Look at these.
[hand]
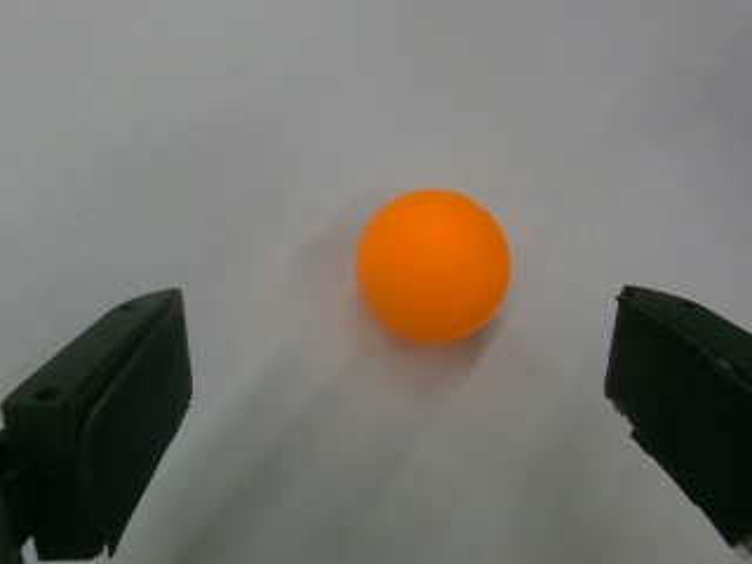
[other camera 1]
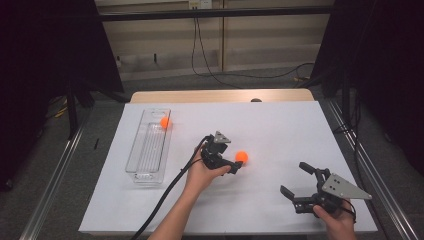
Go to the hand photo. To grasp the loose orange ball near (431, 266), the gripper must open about 4cm.
